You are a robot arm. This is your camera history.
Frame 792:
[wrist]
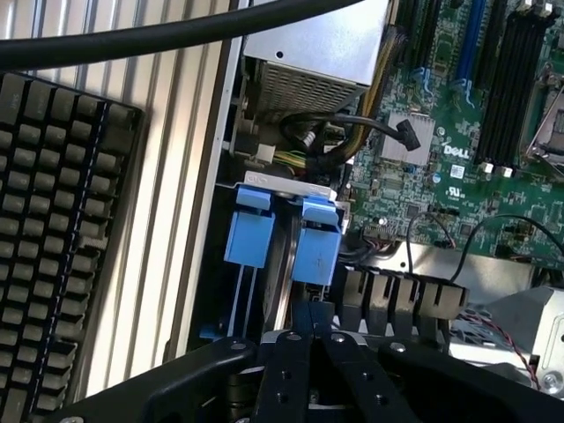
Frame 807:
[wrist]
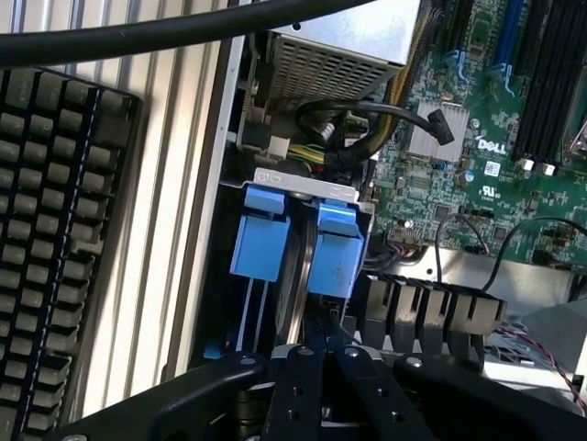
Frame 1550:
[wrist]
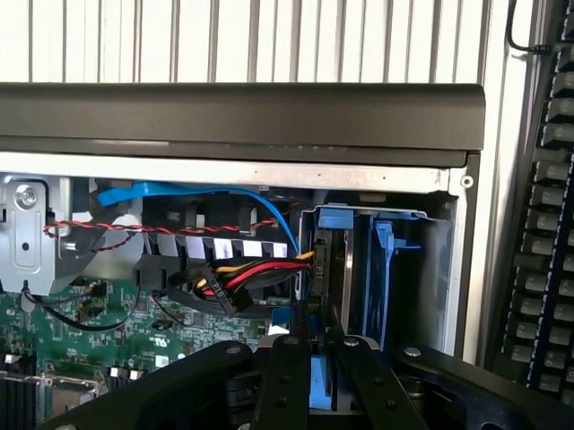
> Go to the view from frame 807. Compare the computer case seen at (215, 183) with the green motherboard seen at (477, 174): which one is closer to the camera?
The computer case
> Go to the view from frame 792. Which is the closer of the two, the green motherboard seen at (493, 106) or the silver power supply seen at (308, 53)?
The silver power supply
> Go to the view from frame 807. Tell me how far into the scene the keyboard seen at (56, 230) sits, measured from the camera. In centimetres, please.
Roughly 26cm
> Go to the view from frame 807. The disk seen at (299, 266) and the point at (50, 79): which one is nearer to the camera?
The disk seen at (299, 266)
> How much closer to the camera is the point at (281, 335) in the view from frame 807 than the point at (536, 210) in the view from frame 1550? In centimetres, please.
10cm
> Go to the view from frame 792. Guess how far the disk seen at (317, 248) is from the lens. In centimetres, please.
Roughly 18cm
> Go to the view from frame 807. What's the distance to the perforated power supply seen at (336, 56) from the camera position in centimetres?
Roughly 15cm
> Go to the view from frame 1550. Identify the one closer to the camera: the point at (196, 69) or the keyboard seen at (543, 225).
The keyboard seen at (543, 225)
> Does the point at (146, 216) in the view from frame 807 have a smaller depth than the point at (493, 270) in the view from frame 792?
Yes
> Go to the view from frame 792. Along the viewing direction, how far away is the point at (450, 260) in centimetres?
Roughly 35cm
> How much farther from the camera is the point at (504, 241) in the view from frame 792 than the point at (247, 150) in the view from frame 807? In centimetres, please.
18cm
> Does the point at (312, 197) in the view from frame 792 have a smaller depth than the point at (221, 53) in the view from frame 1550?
Yes
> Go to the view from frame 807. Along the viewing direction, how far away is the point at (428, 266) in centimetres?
Roughly 33cm
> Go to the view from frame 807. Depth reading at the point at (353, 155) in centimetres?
Roughly 22cm
